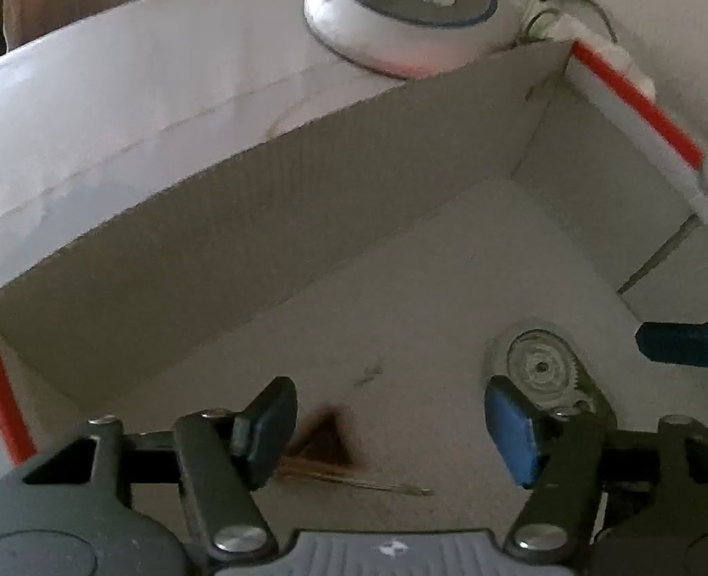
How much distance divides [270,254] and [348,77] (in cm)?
18.0

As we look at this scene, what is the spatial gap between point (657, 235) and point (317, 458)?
190mm

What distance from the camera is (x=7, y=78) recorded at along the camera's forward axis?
0.299m

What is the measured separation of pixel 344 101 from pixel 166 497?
250 mm

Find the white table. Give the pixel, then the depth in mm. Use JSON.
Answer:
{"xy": [55, 110], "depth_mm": 287}

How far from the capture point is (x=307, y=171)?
17.4 centimetres

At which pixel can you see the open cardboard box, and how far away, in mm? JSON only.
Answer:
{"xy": [275, 219], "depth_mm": 184}

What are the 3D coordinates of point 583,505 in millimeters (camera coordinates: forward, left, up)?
(66, -34, -33)

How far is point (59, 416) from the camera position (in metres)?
0.151

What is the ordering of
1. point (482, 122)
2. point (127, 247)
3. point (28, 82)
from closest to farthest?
point (127, 247) → point (482, 122) → point (28, 82)

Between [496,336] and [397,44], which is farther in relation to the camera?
[397,44]

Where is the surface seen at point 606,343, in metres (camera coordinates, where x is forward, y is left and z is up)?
(0.245, -0.132, -0.031)

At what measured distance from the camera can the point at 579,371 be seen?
0.729ft

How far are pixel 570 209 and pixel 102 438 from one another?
0.825 feet

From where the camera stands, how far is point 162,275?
166 mm

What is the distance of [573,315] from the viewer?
251mm

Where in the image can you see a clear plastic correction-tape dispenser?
(541, 367)

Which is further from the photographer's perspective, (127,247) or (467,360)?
(467,360)

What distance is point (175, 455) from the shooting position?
8.9cm

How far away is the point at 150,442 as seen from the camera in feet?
0.304
